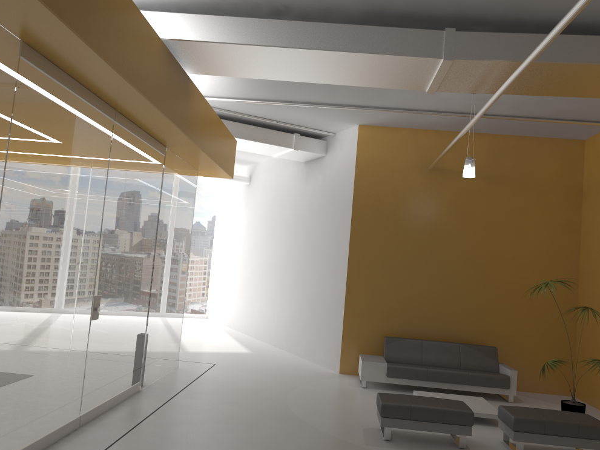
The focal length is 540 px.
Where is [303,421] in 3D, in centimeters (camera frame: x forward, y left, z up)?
(634, -4, -232)

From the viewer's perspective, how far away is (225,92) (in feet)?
28.5

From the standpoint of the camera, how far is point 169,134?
662cm

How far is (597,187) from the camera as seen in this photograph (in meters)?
8.96

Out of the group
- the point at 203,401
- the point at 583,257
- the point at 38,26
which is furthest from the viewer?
the point at 583,257

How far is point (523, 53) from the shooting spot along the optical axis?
5368mm

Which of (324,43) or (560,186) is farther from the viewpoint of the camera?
(560,186)

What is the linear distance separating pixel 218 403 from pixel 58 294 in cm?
281

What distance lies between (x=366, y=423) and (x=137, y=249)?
138 inches

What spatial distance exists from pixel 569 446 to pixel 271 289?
25.5 feet

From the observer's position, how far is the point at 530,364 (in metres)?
9.30

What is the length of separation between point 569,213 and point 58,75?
8476 millimetres

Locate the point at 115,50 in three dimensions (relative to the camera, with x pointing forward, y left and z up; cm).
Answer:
(443, 152, 144)

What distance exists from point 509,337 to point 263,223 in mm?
6449

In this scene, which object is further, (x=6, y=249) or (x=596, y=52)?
(x=596, y=52)

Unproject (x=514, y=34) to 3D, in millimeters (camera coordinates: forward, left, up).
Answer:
(5389, -2153, 1909)

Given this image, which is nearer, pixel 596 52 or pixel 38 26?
pixel 38 26

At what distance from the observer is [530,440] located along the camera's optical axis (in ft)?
18.7

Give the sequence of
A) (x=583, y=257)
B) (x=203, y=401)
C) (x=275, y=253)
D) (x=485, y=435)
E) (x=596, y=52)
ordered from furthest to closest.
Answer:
(x=275, y=253) > (x=583, y=257) > (x=203, y=401) > (x=485, y=435) > (x=596, y=52)

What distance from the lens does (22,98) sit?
160 inches

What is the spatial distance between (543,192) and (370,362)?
4.37 m

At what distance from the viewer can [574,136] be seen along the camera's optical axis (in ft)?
30.9

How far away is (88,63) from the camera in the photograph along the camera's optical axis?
435 centimetres
